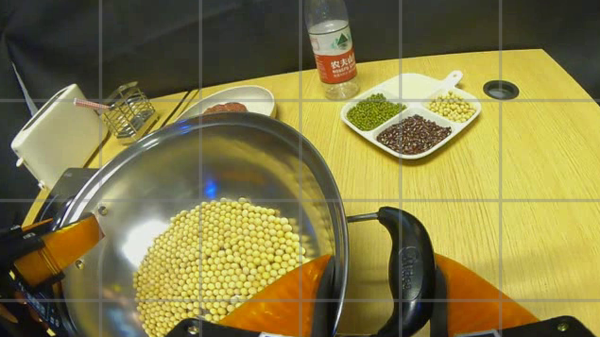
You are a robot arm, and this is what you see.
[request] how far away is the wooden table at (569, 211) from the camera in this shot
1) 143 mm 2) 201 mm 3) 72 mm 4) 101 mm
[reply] 2
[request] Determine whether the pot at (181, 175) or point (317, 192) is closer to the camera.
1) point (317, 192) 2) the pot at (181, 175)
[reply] 1
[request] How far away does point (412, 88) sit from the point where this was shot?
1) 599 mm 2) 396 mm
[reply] 2
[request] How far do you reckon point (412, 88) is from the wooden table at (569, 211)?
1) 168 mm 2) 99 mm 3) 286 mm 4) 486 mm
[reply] 3
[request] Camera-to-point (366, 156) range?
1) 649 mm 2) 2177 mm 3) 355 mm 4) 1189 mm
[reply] 3
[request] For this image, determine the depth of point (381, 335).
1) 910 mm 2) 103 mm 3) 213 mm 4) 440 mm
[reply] 2
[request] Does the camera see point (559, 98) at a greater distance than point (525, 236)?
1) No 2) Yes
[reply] 2
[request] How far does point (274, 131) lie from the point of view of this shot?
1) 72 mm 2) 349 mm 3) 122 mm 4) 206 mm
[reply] 4
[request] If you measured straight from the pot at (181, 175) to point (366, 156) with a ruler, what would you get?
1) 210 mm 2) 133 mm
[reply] 1
